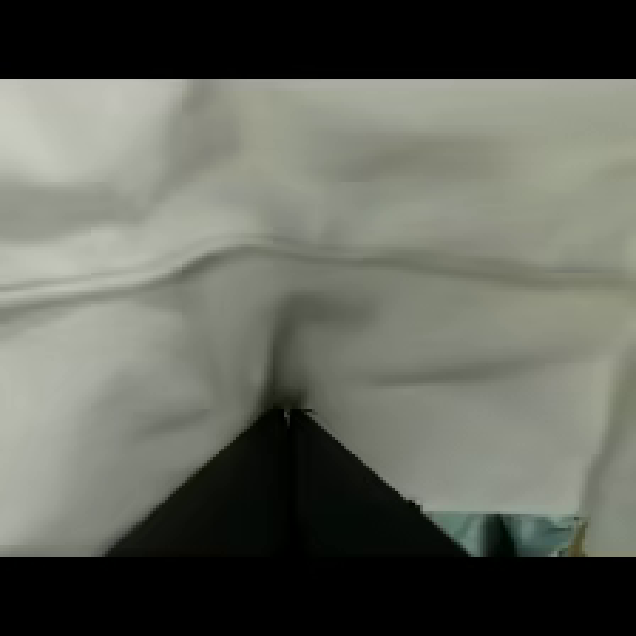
### Work out how far the point at x=540, y=535 is from the camera's viewpoint. Use inches.
17.3

